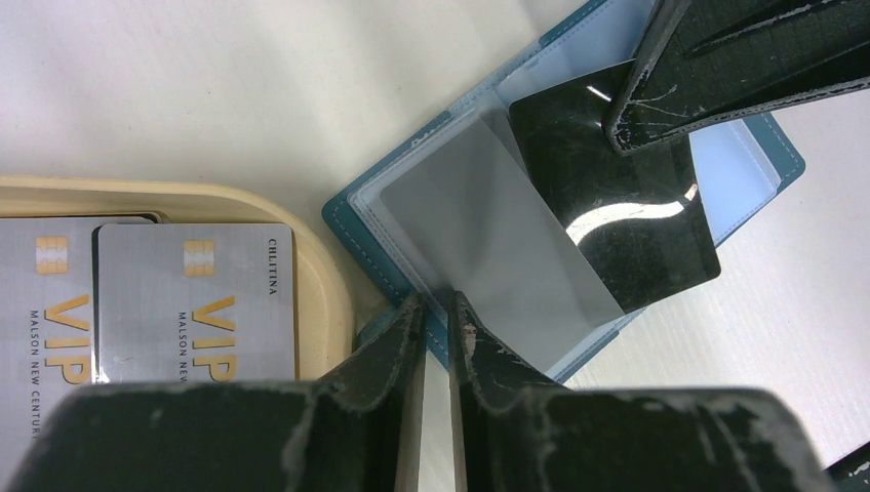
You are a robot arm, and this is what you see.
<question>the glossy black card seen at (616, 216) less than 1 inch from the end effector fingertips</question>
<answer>no</answer>
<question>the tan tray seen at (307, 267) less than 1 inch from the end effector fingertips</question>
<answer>no</answer>
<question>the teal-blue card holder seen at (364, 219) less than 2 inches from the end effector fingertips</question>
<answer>yes</answer>
